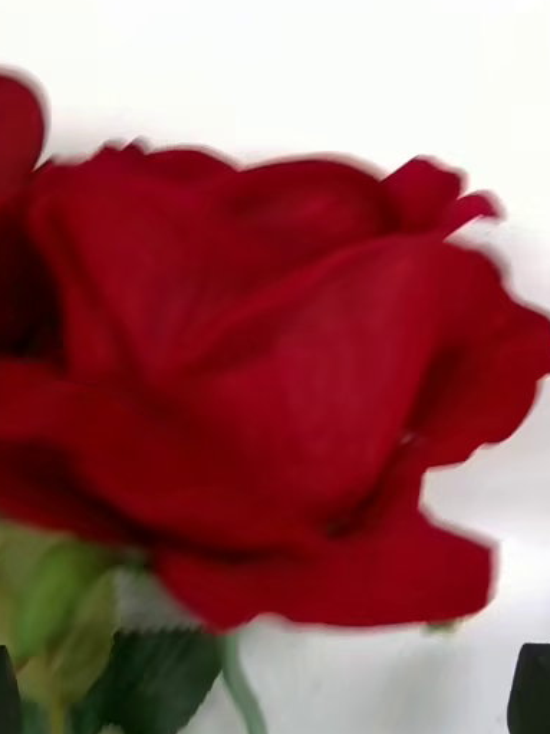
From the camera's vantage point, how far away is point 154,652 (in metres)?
0.121

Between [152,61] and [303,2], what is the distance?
0.037 m

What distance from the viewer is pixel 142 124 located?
0.135 metres

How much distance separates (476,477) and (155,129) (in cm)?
11.3

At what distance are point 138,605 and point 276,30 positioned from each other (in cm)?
13.5

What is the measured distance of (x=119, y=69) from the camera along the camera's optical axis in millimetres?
134

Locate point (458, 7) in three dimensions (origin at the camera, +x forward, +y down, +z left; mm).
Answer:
(130, -81, -41)

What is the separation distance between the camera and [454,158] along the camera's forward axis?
132 mm

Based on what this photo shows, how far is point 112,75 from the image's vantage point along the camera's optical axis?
13.5 centimetres

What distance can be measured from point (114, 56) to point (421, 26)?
0.072m

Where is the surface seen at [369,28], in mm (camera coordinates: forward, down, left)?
(131, -78, -22)

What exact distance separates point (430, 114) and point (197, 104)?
5.4cm

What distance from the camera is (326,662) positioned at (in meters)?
0.139

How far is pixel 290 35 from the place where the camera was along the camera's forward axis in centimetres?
13.1

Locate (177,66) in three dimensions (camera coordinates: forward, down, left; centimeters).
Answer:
(13.3, -7.1, 2.3)

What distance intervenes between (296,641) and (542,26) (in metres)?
0.155

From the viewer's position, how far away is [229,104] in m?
0.133

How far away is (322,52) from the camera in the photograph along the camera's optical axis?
0.433ft
